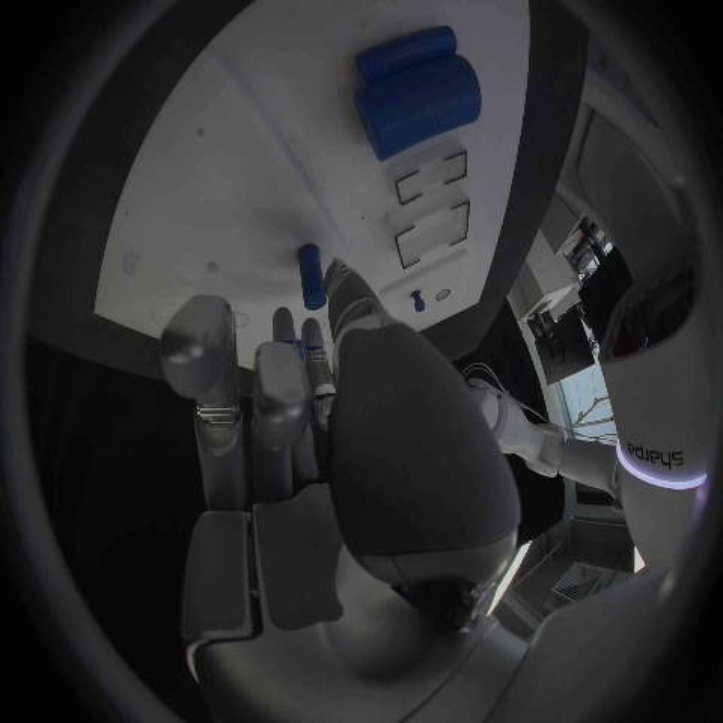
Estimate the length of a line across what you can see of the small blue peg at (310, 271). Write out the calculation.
Real size ≈ 4.1 cm
Edge pixels: (307, 245), (315, 309)
Apparent size = sqrt((315 - 307)^2 + (309 - 245)^2) = 64 px
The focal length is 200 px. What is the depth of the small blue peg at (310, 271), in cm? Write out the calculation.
Distance = focal length * real size / apparent size = 200 * 4.1 / 64 = 12.8 cm
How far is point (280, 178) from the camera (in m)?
0.093
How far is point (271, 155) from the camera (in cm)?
8.1
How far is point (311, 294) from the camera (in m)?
0.128
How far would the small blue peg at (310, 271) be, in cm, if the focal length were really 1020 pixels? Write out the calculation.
Distance = focal length * real size / apparent size = 1020 * 4.1 / 64 = 65.3 cm
